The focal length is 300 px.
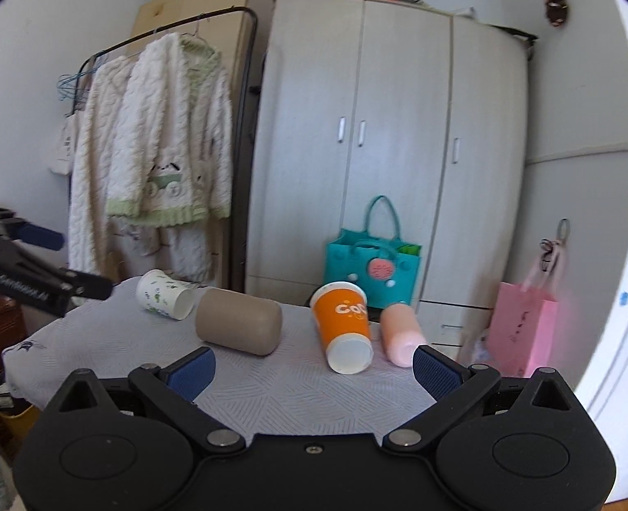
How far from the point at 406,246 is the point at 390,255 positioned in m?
0.155

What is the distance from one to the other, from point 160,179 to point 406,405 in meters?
0.856

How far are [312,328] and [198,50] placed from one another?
3.216ft

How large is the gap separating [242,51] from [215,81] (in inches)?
13.28

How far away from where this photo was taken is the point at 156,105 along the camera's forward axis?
2.347 feet

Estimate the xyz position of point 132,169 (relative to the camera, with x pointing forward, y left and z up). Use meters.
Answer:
(0.711, 0.491, 0.244)

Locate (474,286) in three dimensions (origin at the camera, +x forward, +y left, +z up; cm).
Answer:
(112.7, -65.5, -11.5)

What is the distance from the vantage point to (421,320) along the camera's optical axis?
46.69 inches

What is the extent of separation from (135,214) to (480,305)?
4.244 feet

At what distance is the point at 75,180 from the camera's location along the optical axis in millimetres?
787

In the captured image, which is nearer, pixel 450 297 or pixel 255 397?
pixel 255 397

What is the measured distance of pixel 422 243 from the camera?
111.1cm

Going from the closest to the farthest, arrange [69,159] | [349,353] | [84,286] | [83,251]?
1. [84,286]
2. [349,353]
3. [83,251]
4. [69,159]

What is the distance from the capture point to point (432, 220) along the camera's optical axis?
1087mm

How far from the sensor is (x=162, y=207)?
33.29 inches

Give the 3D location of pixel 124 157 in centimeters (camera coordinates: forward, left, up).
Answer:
(70.3, 51.8, 28.2)

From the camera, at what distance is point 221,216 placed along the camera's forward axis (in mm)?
1099

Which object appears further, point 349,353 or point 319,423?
point 349,353

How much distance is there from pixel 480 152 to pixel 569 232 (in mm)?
469

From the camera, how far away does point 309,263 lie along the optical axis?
3.868 feet

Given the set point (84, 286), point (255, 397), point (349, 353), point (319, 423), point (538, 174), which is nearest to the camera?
point (84, 286)

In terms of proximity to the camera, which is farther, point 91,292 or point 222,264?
point 222,264

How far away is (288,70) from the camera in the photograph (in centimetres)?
101.1
